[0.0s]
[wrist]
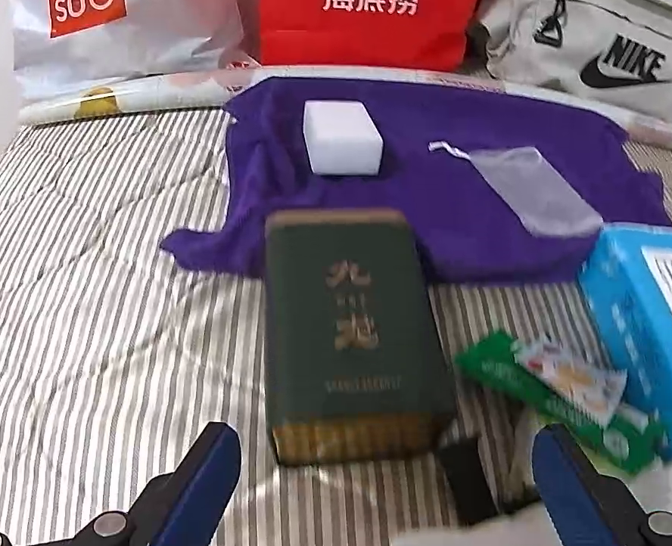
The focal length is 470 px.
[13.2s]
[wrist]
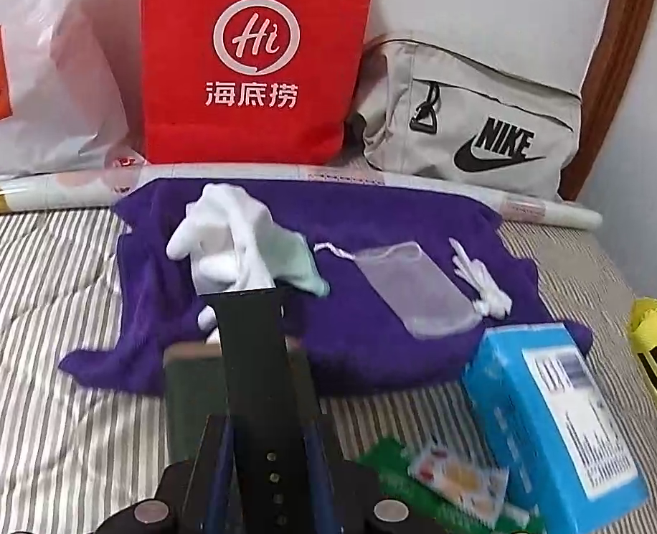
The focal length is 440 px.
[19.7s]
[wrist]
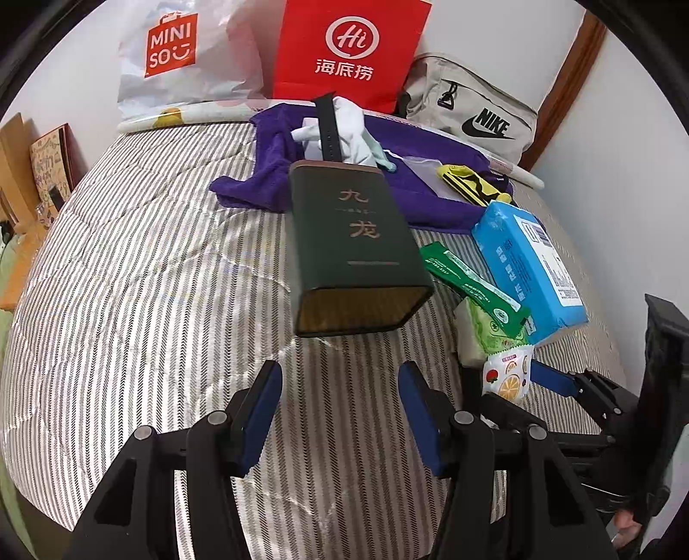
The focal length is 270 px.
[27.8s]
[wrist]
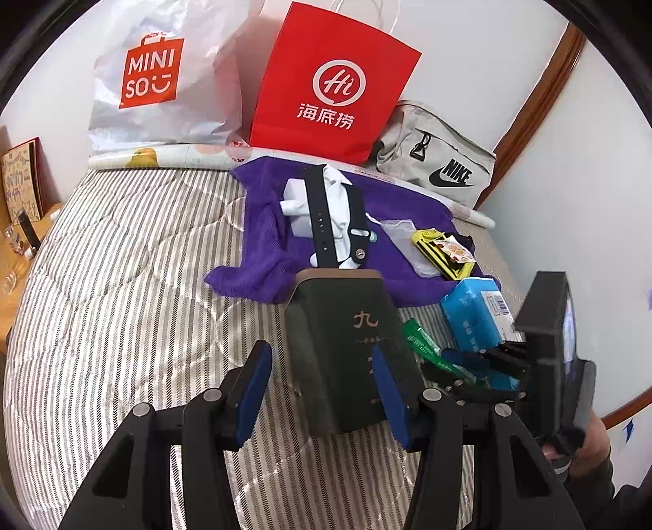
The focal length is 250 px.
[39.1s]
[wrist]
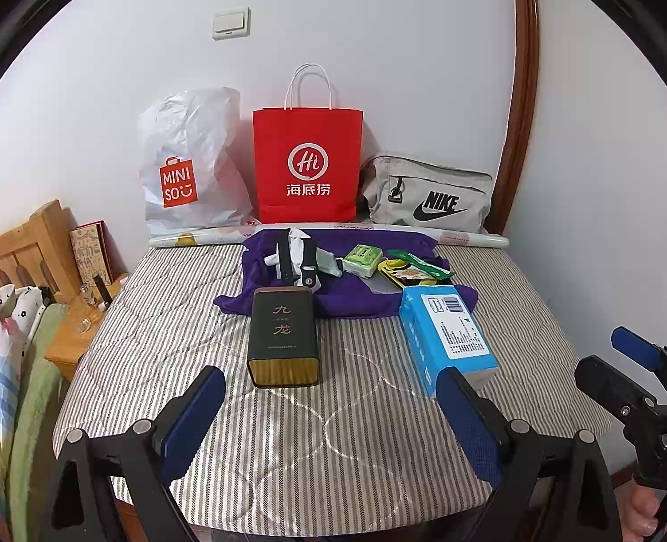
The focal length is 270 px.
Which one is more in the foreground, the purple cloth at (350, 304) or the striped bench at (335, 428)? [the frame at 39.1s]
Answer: the striped bench
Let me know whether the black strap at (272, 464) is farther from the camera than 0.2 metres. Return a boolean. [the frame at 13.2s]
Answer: false
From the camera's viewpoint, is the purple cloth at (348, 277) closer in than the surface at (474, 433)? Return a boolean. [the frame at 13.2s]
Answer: false
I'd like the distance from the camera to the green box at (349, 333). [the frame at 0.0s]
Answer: about 0.199 metres
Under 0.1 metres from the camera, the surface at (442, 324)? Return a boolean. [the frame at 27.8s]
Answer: false
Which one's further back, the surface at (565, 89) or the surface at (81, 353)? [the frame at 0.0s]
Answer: the surface at (565, 89)
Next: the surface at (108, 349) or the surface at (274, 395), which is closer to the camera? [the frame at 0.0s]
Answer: the surface at (274, 395)
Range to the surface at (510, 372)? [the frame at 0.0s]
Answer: about 0.240 metres
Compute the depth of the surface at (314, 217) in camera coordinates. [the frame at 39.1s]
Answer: about 0.630 metres
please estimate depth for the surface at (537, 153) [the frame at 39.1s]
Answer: about 0.575 metres
